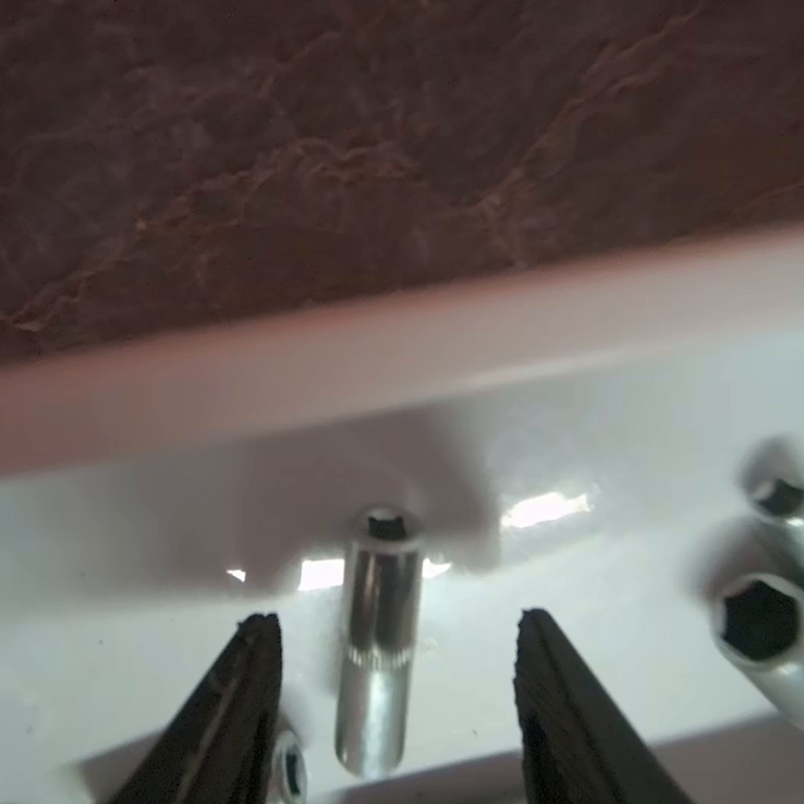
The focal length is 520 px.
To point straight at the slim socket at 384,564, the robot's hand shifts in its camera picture up.
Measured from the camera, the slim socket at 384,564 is 4 in away.
